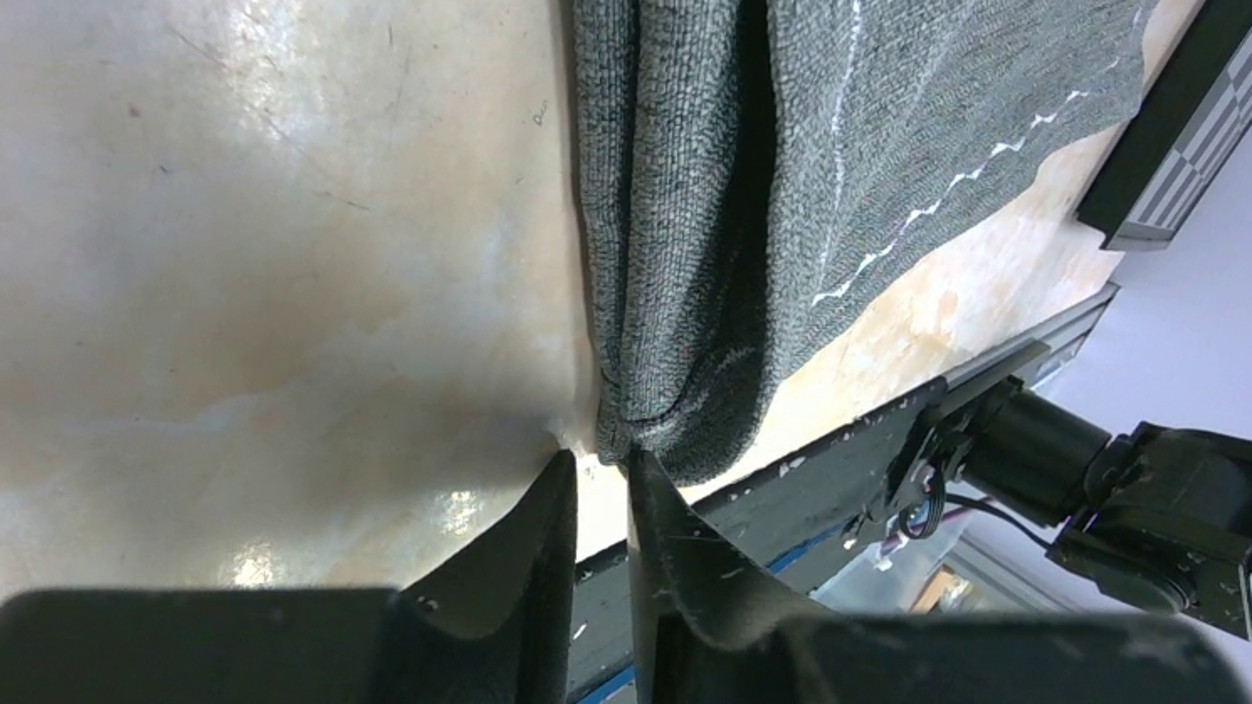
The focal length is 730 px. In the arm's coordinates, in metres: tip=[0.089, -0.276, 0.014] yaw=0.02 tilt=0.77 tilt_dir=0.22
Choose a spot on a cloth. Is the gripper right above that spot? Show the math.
Cloth: at (827, 110)
Going straight down, the gripper lands at: (585, 457)
Offset right in the picture ≈ 0.041 m
Offset up in the picture ≈ 0.067 m
Picture right, in the arm's axes = (cos(yaw), sin(yaw)) = (cos(0.02), sin(0.02)) = (1.000, 0.020)
Picture up, in the arm's axes = (-sin(yaw), cos(yaw)) = (-0.020, 1.000)
Move = offset right * picture right + offset up * picture up = 0.041 * (1.000, 0.020) + 0.067 * (-0.020, 1.000) = (0.040, 0.068) m
Target = tip + move = (0.089, -0.276) + (0.040, 0.068) = (0.129, -0.208) m
Distance to move = sqrt(0.040^2 + 0.068^2) = 0.079 m
Lined up (within 0.02 m)? 0.079 >= 0.02, so no
